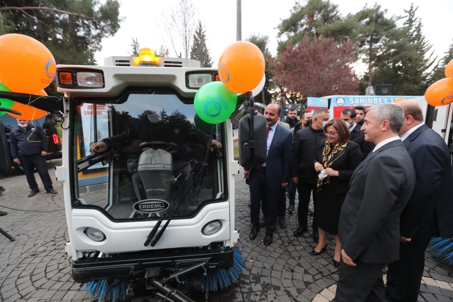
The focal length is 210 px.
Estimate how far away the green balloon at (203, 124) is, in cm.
226.6
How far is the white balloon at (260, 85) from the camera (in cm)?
224.0
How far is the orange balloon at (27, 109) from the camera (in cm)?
195.9
